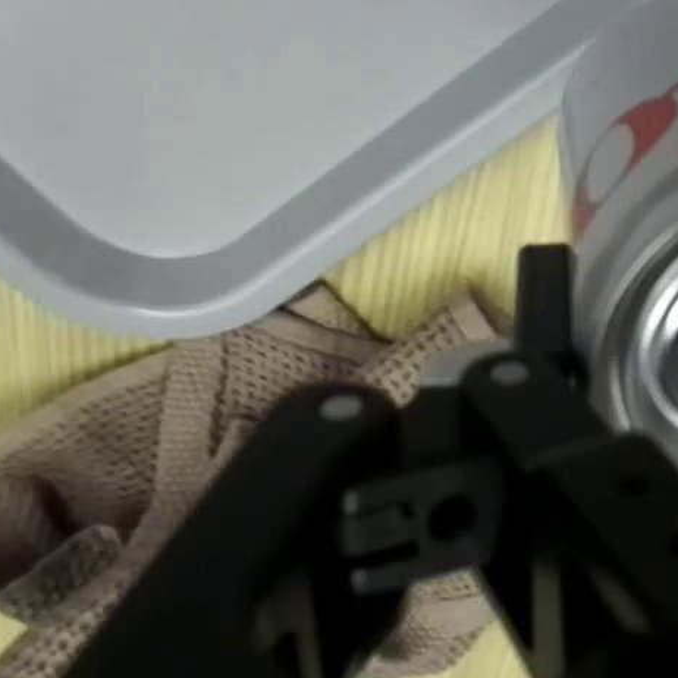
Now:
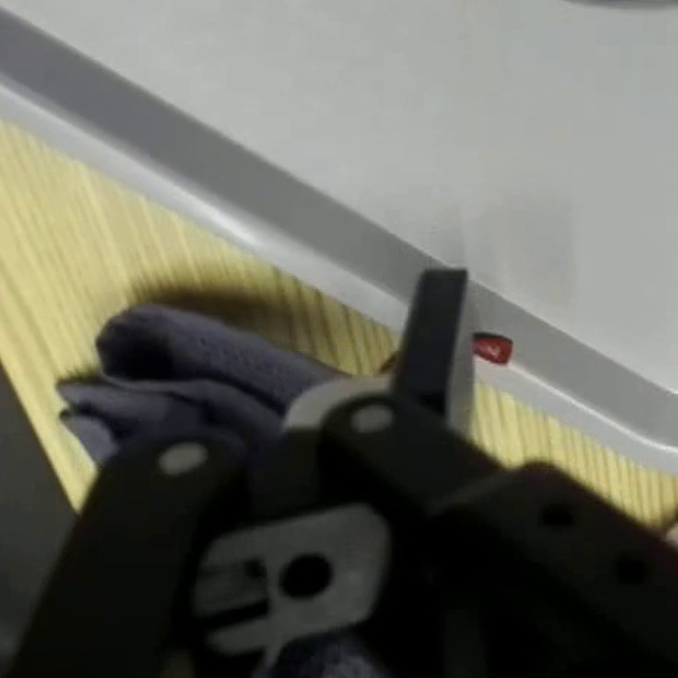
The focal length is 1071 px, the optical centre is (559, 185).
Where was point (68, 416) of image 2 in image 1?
out of view
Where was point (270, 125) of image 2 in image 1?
out of view
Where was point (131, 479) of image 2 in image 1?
on the gripper
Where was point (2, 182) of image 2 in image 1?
out of view
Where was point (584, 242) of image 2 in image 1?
out of view
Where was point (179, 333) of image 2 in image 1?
out of view
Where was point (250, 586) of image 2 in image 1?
on the gripper
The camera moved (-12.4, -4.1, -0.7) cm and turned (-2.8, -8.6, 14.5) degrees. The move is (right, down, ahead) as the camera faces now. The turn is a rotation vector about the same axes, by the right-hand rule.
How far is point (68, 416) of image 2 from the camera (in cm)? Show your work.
Same point in image 1: out of view, so can't triangulate
Depth by eye ≈ 34.2 cm
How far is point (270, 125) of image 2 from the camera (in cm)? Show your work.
Same point in image 1: out of view, so can't triangulate
Depth by eye ≈ 29.8 cm
